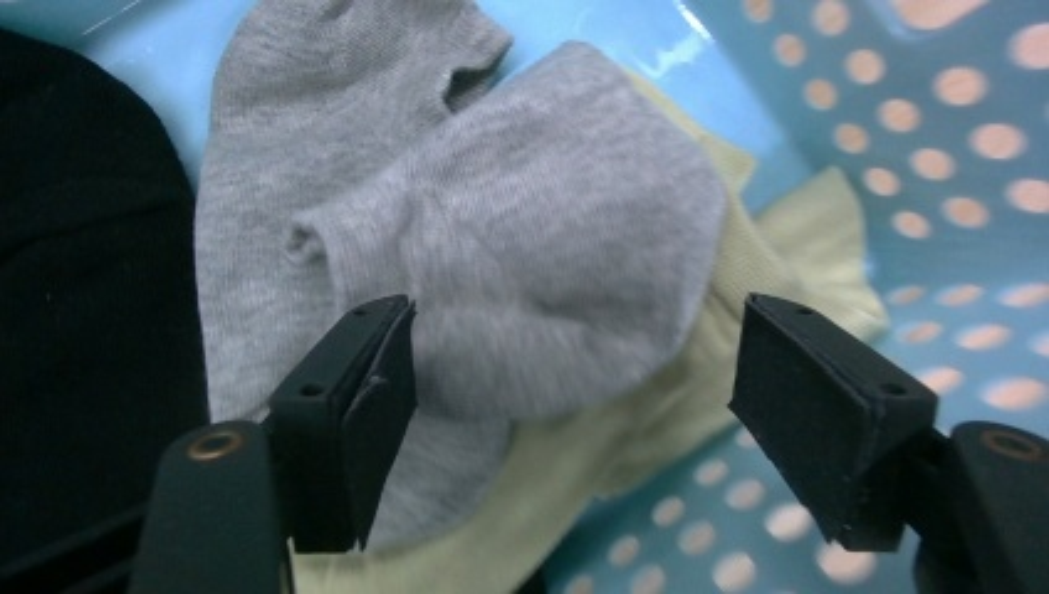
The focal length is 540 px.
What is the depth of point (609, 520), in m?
0.144
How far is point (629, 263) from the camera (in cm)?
10.0
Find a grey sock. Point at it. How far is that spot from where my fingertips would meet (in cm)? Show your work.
Where the fingertips would meet: pixel (570, 333), depth ≈ 11.4 cm
Grey sock: pixel (538, 221), depth ≈ 9.9 cm
Ahead = object depth - fingertip depth = 9.9 - 11.4 = -1.5 cm
Right of the fingertips ≈ -0.7 cm
Down from the fingertips ≈ -2.1 cm
Straight-line distance = √(ahead² + right² + down²) = √((-1.5)² + (-0.7)² + (-2.1)²) = 2.7 cm
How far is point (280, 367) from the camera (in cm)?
12.8
